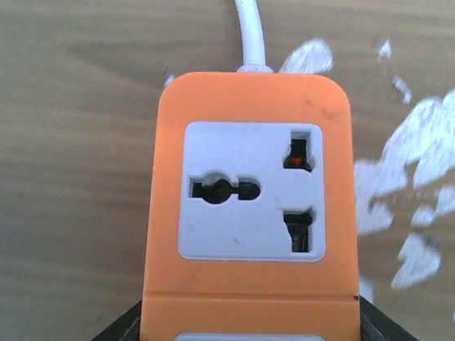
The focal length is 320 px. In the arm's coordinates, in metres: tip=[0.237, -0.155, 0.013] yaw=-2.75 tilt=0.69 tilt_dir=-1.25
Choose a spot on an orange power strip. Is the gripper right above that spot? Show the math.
Orange power strip: pixel (192, 296)
Spot straight below the gripper: (249, 316)
Gap right in the picture ≈ -0.014 m
Gap up in the picture ≈ 0.008 m
Picture right, in the arm's axes = (cos(yaw), sin(yaw)) = (cos(-2.75), sin(-2.75)) = (-0.924, -0.382)
Picture up, in the arm's axes = (-sin(yaw), cos(yaw)) = (0.382, -0.924)
Move = gap right × picture right + gap up × picture up = -0.014 × (-0.924, -0.382) + 0.008 × (0.382, -0.924) = (0.016, -0.002) m
New position = tip + move = (0.237, -0.155) + (0.016, -0.002) = (0.253, -0.157) m
Distance to move = √(0.016² + (-0.002)²) = 0.016 m
Lined up (within 0.02 m)? 0.016 < 0.02, so yes
